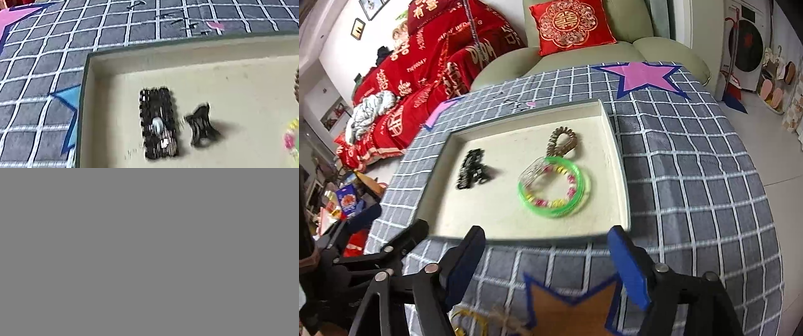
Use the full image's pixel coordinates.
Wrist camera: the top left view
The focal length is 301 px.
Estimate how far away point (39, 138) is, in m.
0.265
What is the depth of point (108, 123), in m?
0.269
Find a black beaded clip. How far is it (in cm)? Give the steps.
Location: (159, 123)
Edge pixels: (141, 125), (175, 120)
Span in pixels = √((175 − 141)² + (125 − 120)²) = 34 px
True span ≈ 2.9 cm
Depth = focal length × true span ÷ span in pixels = 301 × 2.9 ÷ 34 = 25.7 cm
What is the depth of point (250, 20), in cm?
38.2
